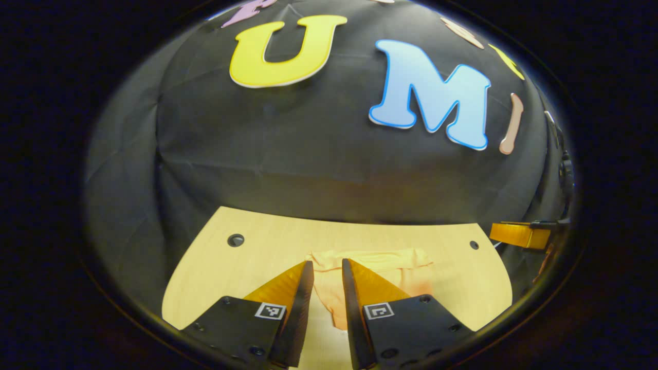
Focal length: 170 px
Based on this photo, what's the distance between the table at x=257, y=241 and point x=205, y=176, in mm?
~337 mm
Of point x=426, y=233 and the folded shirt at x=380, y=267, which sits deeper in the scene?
point x=426, y=233
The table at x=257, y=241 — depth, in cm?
~45.3 cm
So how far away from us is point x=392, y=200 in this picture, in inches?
~19.7 in
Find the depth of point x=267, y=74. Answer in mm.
~301 mm
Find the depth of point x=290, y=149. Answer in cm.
~42.2 cm
